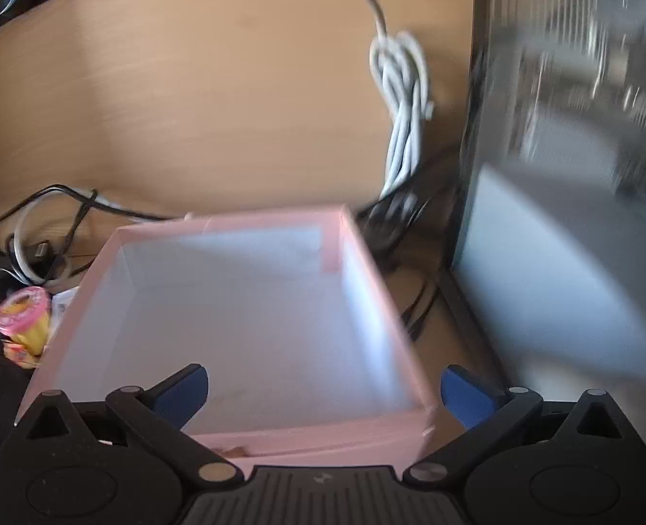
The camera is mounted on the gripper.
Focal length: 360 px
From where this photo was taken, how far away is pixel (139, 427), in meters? About 0.065 m
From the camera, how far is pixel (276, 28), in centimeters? About 24.3 cm
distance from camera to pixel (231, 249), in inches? About 11.4 in
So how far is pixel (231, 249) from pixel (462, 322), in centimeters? About 19.4 cm
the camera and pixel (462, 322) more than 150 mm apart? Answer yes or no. Yes
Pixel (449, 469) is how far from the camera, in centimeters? About 5.4 cm
